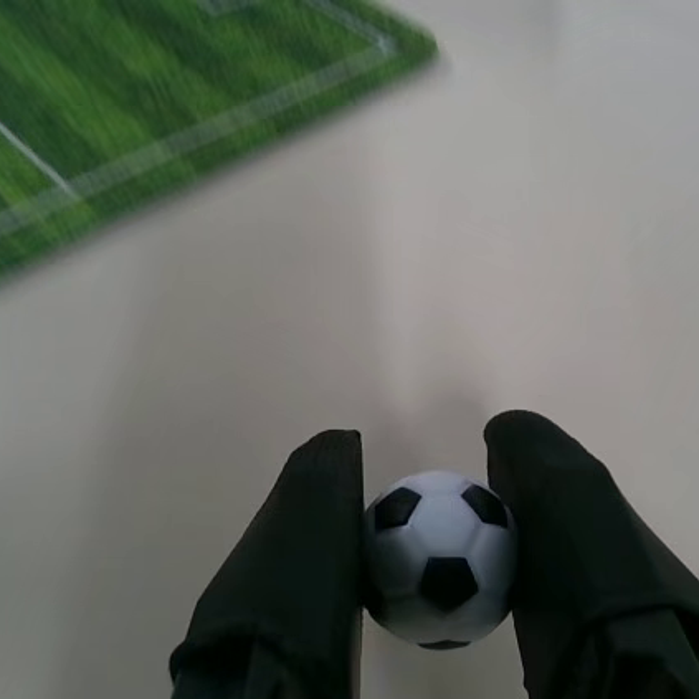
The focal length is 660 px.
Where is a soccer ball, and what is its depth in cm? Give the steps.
Location: (438, 532)
Opposite edges: (440, 471), (440, 648)
Size in the image = 648 − 471 = 177 px
Real size ≈ 2.1 cm
Distance = focal length × real size ÷ size in the image = 660 × 2.1 ÷ 177 = 7.8 cm
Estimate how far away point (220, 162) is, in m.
0.151
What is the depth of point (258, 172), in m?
0.153
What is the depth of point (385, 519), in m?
0.079
